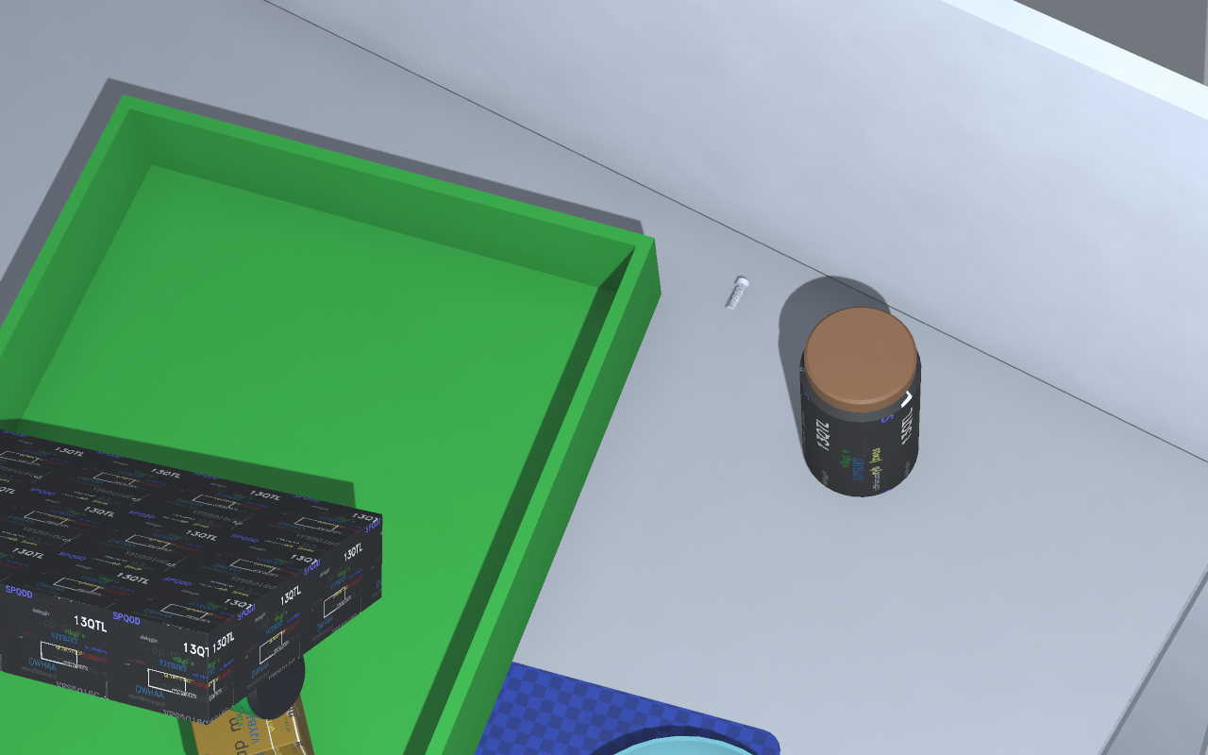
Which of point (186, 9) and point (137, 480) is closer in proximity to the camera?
point (137, 480)

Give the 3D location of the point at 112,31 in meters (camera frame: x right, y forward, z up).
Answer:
(-0.368, 2.161, 0.259)

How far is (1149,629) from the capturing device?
186.2 cm

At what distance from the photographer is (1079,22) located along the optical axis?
3.12 m

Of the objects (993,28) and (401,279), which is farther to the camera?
(401,279)

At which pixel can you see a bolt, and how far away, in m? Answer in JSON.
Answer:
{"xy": [737, 293], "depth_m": 2.000}

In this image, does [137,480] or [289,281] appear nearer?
[137,480]

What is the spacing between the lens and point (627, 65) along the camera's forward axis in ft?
6.34

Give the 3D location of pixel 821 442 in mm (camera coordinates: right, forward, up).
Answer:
(141, 1871, -42)

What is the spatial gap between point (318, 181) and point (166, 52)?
204mm

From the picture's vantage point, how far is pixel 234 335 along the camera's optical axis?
2.02 meters

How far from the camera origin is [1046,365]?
1939 mm

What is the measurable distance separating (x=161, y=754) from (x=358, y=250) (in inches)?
15.52

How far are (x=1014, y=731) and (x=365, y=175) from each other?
583mm

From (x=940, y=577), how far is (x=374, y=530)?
38.0 centimetres

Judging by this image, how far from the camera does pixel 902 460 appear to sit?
1.89 meters

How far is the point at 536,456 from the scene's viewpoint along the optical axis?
1.95 meters

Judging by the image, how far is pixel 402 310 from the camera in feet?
6.62
